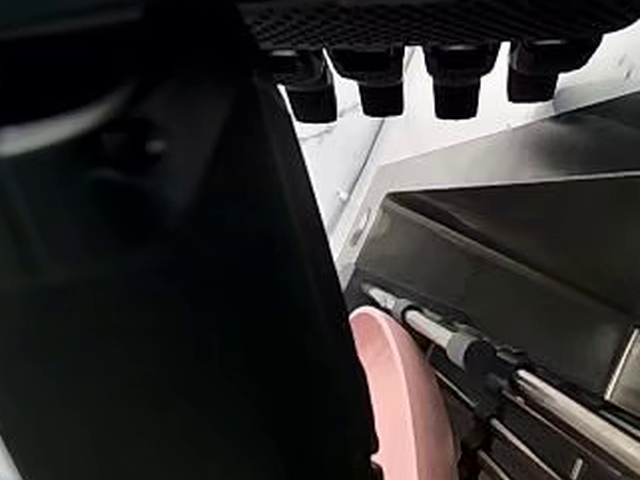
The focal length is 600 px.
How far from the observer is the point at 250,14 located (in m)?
0.075

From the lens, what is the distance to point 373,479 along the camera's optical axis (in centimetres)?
7.8

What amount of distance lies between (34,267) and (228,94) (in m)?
0.021

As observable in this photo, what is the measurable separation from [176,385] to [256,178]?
0.020m

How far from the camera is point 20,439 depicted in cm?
5.7

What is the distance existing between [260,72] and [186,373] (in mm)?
30

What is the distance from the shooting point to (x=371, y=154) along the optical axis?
532 mm

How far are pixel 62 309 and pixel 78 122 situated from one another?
1.5cm

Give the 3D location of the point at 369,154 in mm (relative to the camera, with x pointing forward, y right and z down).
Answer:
(535, 45, -77)

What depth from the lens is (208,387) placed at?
0.057 meters

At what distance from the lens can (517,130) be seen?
0.153m

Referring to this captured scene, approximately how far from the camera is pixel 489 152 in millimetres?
167

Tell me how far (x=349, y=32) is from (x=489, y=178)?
3.57 inches

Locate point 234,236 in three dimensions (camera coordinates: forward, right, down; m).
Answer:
(0.055, -0.007, 0.000)

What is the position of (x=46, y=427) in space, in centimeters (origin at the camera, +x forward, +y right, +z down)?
(5.6, -2.3, 1.6)

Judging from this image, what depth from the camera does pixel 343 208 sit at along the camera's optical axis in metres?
0.532

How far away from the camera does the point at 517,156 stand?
0.493 ft
